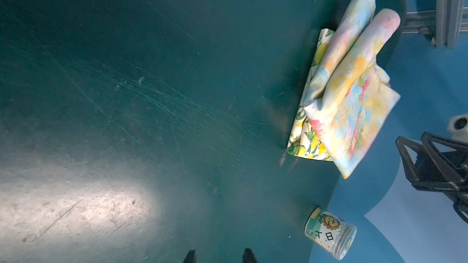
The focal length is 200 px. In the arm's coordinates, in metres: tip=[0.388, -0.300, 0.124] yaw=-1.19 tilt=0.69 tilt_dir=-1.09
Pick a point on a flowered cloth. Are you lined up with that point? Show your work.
Flowered cloth: at (347, 86)
Going straight down, the gripper lands at: (136, 158)
Gap right in the image ≈ 0.267 m
Gap up in the image ≈ 0.037 m
Image right, in the arm's axes = (cos(yaw), sin(yaw)) = (cos(-1.19), sin(-1.19)) = (0.372, -0.928)
Image up, in the arm's axes = (-sin(yaw), cos(yaw)) = (0.928, 0.372)
Move = gap right * image right + gap up * image up = 0.267 * (0.372, -0.928) + 0.037 * (0.928, 0.372) = (0.134, -0.234) m
New position = tip + move = (0.388, -0.300) + (0.134, -0.234) = (0.522, -0.534) m
Length of the move = sqrt(0.134^2 + (-0.234)^2) = 0.270 m
Lined up (within 0.02 m)? 0.270 >= 0.02, so no
